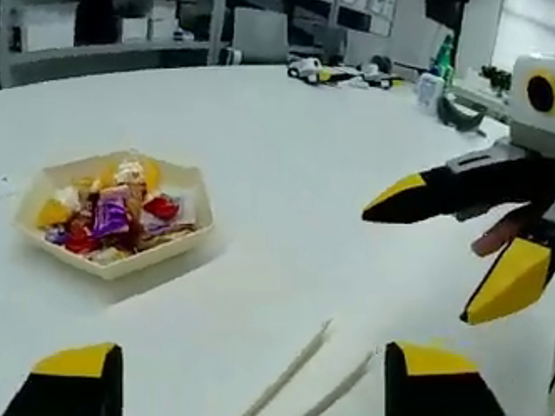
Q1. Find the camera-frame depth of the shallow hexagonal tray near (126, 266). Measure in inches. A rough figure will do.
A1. That's 10 in.

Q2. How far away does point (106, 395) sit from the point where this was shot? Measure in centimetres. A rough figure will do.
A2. It's roughly 7 cm from the lens.

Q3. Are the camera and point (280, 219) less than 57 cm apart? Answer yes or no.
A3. yes

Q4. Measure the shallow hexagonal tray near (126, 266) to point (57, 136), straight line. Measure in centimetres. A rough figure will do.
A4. About 38 cm, straight-line.

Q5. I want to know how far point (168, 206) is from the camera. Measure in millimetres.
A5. Roughly 330 mm from the viewpoint.

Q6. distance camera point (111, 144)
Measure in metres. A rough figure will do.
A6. About 0.51 m.

